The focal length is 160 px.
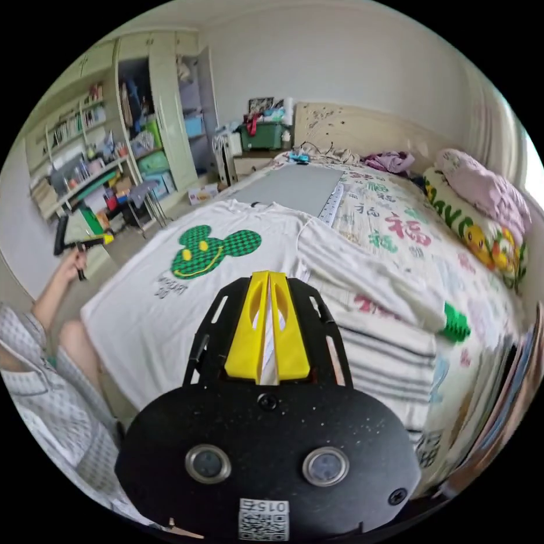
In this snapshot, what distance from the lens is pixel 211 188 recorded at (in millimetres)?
1992

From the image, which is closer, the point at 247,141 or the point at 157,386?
the point at 157,386

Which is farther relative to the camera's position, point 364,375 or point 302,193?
point 302,193

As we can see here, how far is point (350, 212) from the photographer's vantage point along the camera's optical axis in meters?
0.652

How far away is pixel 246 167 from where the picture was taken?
1.759 m

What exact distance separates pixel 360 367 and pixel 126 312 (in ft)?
1.944

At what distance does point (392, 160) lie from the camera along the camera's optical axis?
1212 millimetres

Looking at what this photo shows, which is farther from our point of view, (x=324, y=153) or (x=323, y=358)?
(x=324, y=153)

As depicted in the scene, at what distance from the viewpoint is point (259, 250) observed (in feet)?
1.584

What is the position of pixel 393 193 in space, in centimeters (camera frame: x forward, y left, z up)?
(85.7, -82.8, 53.7)

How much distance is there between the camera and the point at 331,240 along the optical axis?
0.513 metres

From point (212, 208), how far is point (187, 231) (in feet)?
0.628

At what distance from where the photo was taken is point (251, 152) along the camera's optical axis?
5.895 ft

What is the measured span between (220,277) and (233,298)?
1.140 feet

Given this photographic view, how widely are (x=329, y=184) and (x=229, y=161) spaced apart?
1.625m

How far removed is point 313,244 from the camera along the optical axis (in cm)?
49.7

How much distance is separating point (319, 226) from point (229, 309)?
539 mm

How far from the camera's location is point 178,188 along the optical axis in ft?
7.107

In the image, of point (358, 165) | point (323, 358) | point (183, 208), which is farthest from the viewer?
point (183, 208)

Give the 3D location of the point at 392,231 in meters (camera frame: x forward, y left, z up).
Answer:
(0.548, -0.490, 0.168)

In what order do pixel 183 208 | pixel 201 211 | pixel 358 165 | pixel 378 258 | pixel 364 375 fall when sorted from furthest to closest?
pixel 183 208, pixel 358 165, pixel 201 211, pixel 378 258, pixel 364 375

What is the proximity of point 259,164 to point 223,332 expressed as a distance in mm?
2053

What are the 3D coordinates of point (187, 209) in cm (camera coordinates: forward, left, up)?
(200.6, 116.6, 86.8)
